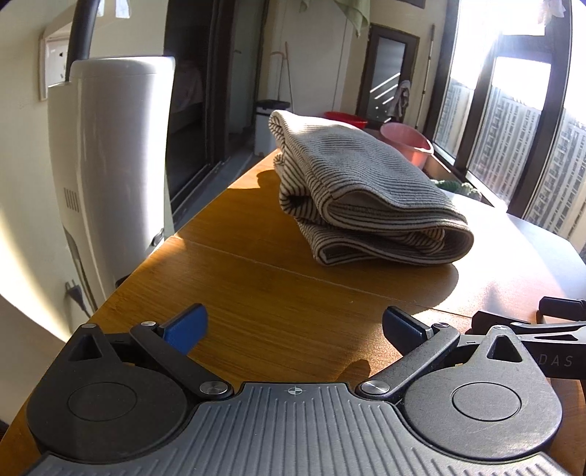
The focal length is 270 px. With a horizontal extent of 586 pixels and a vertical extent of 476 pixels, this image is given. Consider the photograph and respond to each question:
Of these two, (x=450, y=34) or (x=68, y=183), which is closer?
(x=68, y=183)

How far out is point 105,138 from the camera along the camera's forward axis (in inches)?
6.72

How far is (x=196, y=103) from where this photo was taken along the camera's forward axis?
7.079ft

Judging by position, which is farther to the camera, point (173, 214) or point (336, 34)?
point (336, 34)

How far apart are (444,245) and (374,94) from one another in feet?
7.617

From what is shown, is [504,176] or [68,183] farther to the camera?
[504,176]

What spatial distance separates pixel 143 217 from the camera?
0.784ft

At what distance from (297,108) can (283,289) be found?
7.246ft

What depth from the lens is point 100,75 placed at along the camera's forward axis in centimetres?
13.7

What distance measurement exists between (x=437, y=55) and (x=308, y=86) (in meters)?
1.207

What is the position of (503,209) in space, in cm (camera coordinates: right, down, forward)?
(108.8, -16.8, 109.4)

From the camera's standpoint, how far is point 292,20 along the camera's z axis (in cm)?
163.6

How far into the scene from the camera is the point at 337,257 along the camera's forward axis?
0.579 feet

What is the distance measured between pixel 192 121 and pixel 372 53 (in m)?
1.690

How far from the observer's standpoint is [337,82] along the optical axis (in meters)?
1.969

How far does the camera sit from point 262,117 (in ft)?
5.439

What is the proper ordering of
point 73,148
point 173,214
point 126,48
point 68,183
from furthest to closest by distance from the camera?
point 173,214 → point 126,48 → point 68,183 → point 73,148

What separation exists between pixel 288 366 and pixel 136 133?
21.2cm

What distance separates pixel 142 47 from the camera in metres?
0.422

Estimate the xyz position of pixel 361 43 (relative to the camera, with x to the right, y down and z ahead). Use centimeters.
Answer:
(56.3, -164.6, 176.7)

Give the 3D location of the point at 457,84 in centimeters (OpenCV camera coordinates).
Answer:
(132.2, -126.7, 162.8)

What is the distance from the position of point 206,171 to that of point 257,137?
542 mm

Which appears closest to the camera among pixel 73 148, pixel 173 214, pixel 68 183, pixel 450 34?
pixel 73 148
